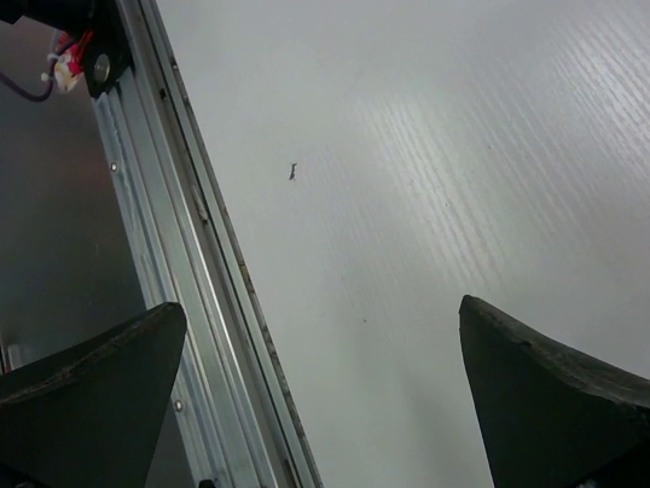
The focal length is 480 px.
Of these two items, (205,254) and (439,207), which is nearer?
(439,207)

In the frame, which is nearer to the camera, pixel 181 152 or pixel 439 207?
pixel 439 207

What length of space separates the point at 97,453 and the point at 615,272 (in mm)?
213

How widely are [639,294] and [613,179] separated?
0.053 m

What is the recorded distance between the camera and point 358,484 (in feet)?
0.943

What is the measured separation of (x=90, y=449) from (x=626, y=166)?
22.8cm

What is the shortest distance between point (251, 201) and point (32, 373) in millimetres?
273

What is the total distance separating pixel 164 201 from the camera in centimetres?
42.7

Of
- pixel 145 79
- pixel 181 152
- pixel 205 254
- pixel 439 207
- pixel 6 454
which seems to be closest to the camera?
pixel 6 454

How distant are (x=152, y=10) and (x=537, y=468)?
1.645 ft

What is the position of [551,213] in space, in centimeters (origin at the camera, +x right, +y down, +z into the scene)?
(11.0, -1.5, 22.8)

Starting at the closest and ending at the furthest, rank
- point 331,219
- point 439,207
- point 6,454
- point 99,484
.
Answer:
point 6,454 < point 99,484 < point 439,207 < point 331,219

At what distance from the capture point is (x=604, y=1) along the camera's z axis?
0.716ft

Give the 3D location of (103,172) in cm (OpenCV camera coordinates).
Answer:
(-22.7, -7.3, 49.3)

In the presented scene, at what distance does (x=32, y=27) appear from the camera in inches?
24.40

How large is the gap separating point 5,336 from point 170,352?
2.037 feet

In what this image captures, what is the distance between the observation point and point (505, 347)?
107 mm

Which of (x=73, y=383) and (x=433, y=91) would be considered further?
(x=433, y=91)

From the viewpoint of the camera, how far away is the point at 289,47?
1.121ft

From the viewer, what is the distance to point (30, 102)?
2.018 ft

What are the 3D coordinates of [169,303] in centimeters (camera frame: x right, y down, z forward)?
(-4.5, 1.8, 14.1)

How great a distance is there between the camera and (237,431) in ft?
1.167

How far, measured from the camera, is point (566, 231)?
0.734ft
